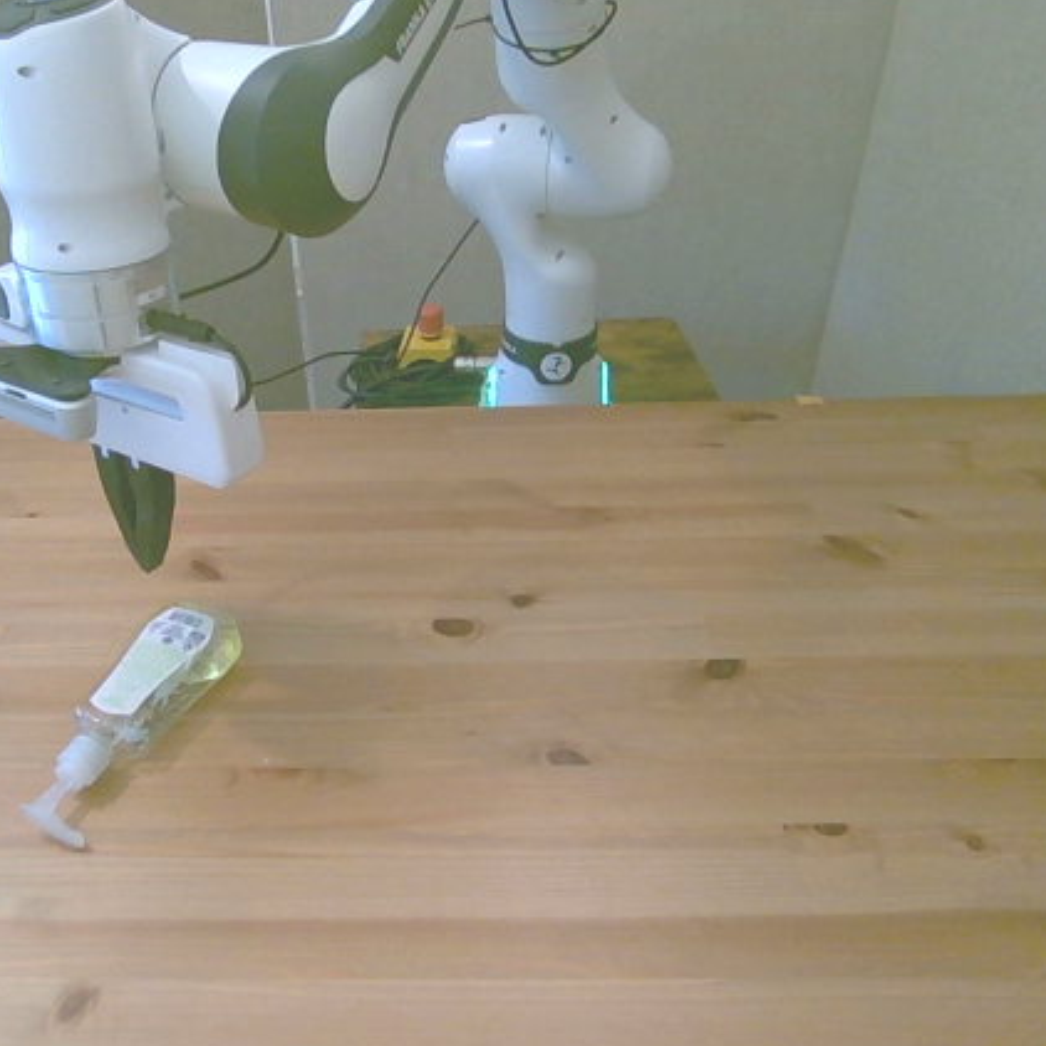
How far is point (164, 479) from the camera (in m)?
0.632
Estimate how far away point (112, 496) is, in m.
0.640
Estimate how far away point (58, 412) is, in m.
0.617
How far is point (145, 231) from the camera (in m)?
0.530
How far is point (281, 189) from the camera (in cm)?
51.2
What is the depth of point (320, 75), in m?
0.501
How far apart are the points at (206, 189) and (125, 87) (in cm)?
7.0
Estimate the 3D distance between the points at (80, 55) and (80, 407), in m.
0.211
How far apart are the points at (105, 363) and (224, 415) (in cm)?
7.9
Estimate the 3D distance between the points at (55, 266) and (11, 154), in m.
0.058
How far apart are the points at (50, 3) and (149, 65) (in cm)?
7.0
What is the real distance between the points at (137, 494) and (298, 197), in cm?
22.3
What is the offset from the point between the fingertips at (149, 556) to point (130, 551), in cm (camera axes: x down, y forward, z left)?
-0.4, -1.0, 1.1
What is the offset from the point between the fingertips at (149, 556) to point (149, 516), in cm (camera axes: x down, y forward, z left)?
-2.8, -3.4, -0.9
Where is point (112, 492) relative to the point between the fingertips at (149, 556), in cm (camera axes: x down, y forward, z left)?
-4.5, -3.2, 1.6
